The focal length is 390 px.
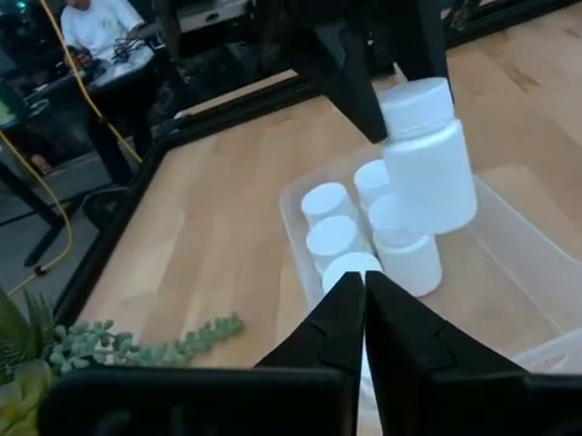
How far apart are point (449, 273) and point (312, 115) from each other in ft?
1.211

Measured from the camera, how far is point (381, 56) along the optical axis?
0.579 m

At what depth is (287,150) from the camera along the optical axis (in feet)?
1.753

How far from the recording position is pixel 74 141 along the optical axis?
3.452m

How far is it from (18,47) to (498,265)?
3670mm

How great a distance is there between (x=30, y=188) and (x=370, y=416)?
3138 millimetres

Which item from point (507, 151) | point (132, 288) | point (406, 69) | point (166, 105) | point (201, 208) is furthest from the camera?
point (166, 105)

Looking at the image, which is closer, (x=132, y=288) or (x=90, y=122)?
(x=132, y=288)

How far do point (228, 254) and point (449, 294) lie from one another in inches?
8.90

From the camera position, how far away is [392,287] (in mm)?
91

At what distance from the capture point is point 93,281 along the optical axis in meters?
0.471

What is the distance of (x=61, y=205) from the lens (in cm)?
300.0

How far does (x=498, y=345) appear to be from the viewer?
9.16 inches

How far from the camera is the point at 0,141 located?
6.898ft

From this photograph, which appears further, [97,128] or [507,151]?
[97,128]

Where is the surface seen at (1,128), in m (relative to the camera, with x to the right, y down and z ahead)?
(-1.421, -0.439, 2.003)

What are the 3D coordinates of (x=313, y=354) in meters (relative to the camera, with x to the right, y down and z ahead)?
(0.004, 0.021, 0.061)

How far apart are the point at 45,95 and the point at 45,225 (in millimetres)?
1207

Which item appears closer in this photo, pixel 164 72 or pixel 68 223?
pixel 164 72

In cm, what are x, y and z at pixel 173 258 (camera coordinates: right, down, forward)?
(-13.0, 4.5, 44.6)

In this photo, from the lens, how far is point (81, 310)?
44.0 cm

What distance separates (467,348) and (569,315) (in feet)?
0.725

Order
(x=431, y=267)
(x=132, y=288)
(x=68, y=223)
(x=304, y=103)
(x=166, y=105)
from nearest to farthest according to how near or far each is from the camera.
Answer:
(x=431, y=267)
(x=132, y=288)
(x=304, y=103)
(x=166, y=105)
(x=68, y=223)
